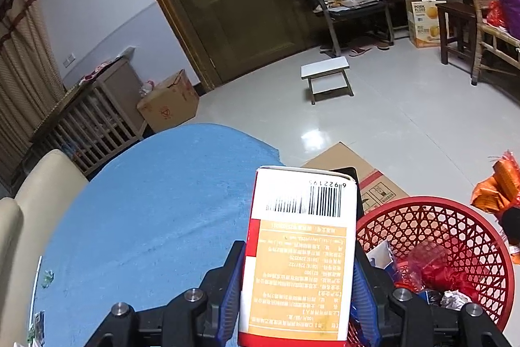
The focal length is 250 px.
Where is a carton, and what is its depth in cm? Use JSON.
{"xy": [301, 262], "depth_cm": 9.2}
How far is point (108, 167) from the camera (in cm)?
62.9
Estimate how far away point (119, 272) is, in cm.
33.1
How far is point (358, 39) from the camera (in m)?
2.153
